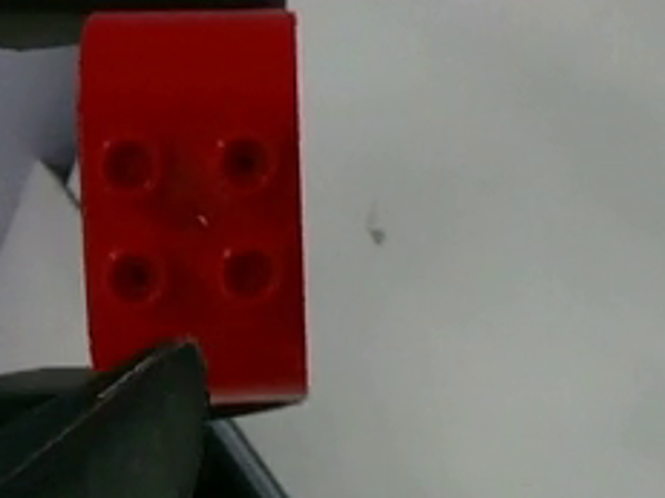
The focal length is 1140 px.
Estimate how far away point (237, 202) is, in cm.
16.5
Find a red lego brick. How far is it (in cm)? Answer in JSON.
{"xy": [191, 174], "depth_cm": 16.4}
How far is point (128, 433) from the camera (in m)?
0.120
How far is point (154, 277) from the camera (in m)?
0.164
